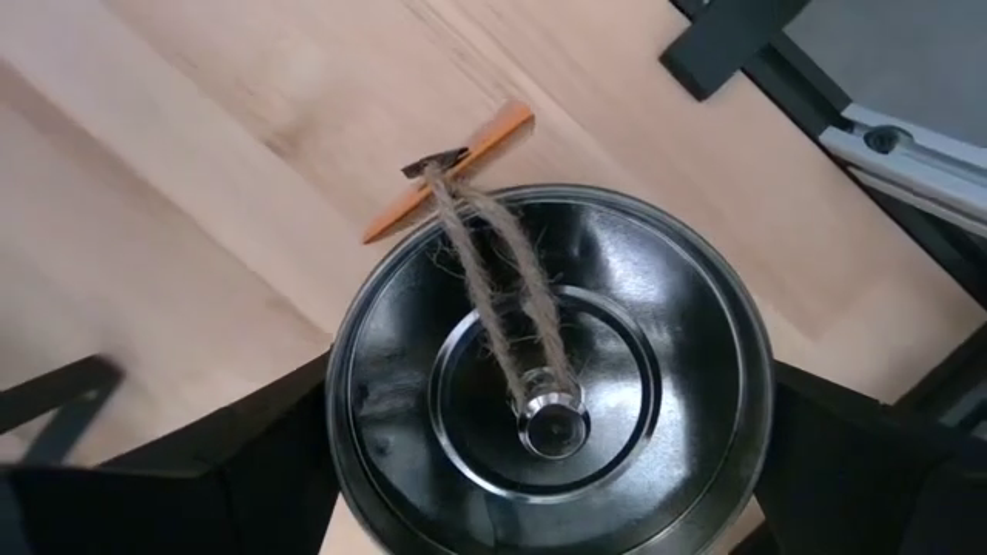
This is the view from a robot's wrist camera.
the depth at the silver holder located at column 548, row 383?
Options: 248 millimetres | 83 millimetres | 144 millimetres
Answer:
83 millimetres
